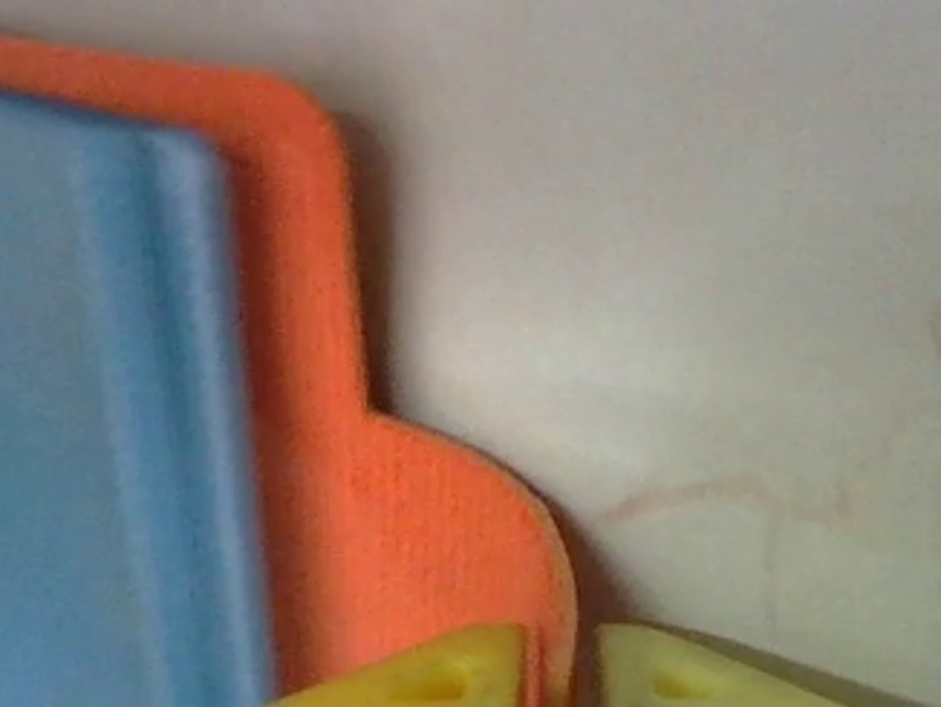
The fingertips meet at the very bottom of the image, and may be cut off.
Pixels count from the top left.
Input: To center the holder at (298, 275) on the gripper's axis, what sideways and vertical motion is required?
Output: Left by 23 mm and up by 27 mm
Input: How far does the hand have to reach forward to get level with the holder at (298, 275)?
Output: 21 mm
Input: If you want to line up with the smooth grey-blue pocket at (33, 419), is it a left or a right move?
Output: Left
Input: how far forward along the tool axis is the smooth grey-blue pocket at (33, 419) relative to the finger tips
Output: 24 mm
